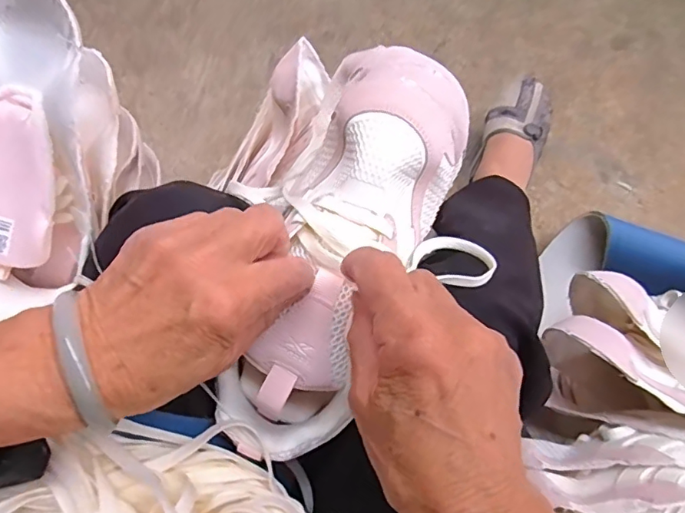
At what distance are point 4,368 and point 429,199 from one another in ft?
0.787

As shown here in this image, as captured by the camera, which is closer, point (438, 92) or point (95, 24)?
point (438, 92)

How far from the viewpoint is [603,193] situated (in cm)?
74.9

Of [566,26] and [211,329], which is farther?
[566,26]

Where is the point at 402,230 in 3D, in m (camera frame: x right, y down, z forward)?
(0.035, -0.016, 0.303)

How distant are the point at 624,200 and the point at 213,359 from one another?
707mm

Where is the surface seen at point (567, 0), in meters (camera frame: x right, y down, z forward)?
(0.358, -0.407, 0.815)

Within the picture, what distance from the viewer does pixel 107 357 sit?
0.218 metres

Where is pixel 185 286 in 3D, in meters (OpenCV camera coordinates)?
(-0.067, 0.013, 0.218)

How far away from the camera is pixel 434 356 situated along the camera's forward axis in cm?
19.4

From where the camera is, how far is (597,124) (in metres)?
0.772

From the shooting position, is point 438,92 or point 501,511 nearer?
point 501,511

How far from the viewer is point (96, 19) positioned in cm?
83.1

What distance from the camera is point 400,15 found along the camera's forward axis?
815mm

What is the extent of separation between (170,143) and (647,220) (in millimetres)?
714

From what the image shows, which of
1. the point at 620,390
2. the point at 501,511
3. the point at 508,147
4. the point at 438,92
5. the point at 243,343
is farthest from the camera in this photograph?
the point at 508,147

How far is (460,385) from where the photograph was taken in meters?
0.196

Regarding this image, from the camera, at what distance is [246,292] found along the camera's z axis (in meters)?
0.227

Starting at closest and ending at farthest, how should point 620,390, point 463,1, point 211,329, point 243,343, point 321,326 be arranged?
point 211,329 < point 243,343 < point 321,326 < point 620,390 < point 463,1

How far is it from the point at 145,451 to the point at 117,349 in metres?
0.100

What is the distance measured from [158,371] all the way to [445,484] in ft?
0.417

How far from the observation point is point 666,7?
80.8 centimetres

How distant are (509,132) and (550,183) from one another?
138 mm
